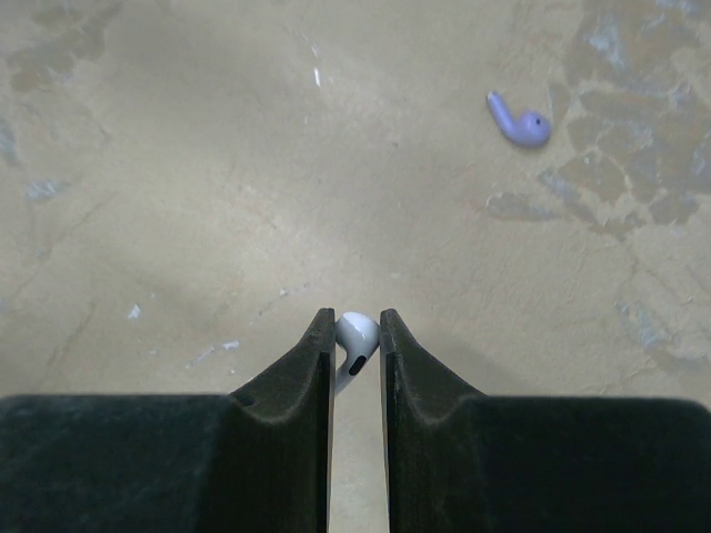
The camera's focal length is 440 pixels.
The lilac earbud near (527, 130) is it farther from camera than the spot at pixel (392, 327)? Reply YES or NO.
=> YES
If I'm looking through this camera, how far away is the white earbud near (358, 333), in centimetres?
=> 14.2cm
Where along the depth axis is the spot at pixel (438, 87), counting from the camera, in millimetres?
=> 212mm
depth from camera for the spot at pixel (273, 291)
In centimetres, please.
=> 21.5cm
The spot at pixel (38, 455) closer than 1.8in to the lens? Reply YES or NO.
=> YES
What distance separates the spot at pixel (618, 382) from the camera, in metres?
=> 0.193m
